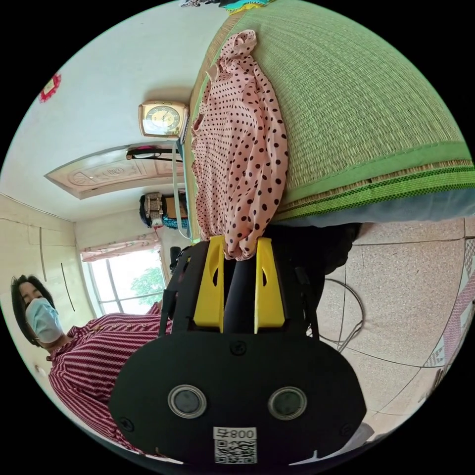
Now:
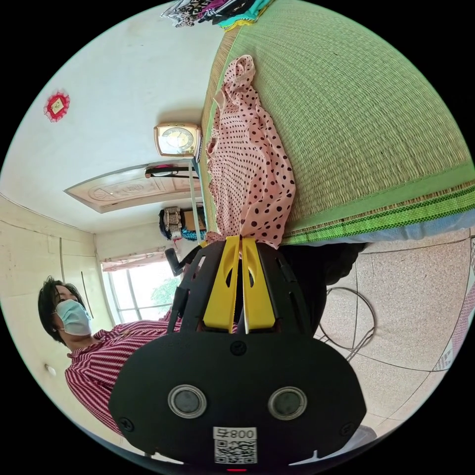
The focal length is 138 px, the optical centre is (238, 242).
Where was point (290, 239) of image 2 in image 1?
[290, 213]
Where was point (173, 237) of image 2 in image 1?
[154, 225]
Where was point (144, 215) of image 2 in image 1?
[124, 201]
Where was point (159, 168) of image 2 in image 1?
[141, 150]
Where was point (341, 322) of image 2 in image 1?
[327, 315]
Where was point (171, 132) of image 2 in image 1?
[157, 111]
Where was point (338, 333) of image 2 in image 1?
[324, 326]
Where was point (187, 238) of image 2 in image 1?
[168, 226]
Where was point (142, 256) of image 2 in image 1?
[122, 245]
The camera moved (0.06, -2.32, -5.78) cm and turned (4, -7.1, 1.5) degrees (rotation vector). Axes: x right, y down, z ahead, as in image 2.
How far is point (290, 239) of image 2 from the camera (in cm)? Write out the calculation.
Match in image 1: (290, 213)
Lens distortion: small
Corrected for the turn = (290, 213) rotated by (-4, 7.1, -1.5) degrees = (309, 220)
Disparity in x = 309 − 290 = 19 px
Pixels from centre = 309 − 238 = 71 px
Depth = (focal length × move right − pixels from centre × move ahead) ÷ disparity = (138 × 0.06 − 71 × (-5.78)) ÷ 19 = (8.28 − (-410.38)) ÷ 19 = 418.66 ÷ 19 = 22.0 cm
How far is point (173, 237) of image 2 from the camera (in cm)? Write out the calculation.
Match in image 1: (154, 225)
Lens distortion: too large to triangulate
Estimated depth ≈ 251.7 cm
